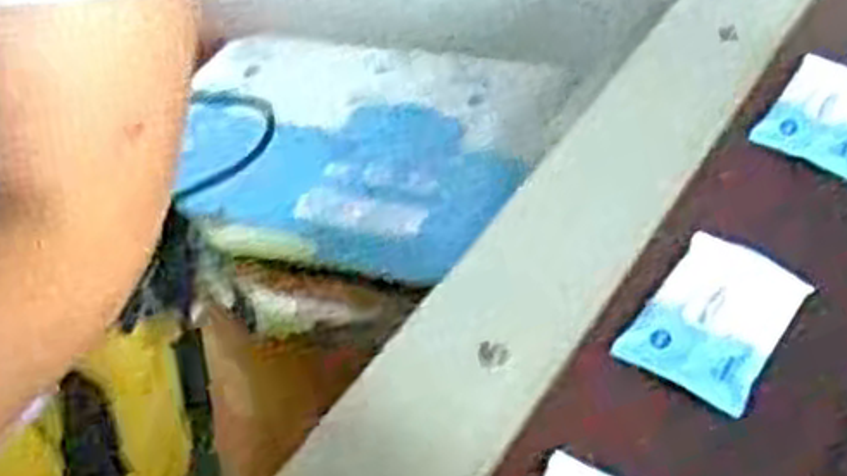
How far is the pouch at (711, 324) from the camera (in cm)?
81.5
